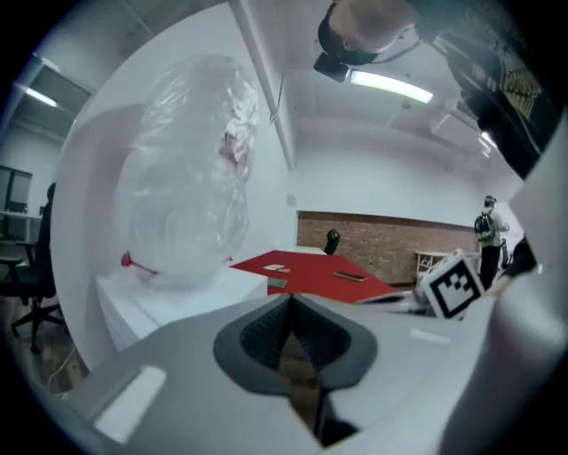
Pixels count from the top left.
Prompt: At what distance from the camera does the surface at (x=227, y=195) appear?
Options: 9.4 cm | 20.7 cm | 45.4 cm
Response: 20.7 cm

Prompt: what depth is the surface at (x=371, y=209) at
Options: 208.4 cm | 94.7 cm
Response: 208.4 cm

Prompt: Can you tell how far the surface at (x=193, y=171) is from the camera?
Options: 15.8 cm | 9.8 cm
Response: 15.8 cm

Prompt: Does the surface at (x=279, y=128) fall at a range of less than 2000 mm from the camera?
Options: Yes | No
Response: Yes

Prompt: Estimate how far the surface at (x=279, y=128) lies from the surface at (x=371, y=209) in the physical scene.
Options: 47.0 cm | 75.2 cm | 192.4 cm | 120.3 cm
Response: 192.4 cm

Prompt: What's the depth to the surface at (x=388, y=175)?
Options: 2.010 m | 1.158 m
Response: 2.010 m

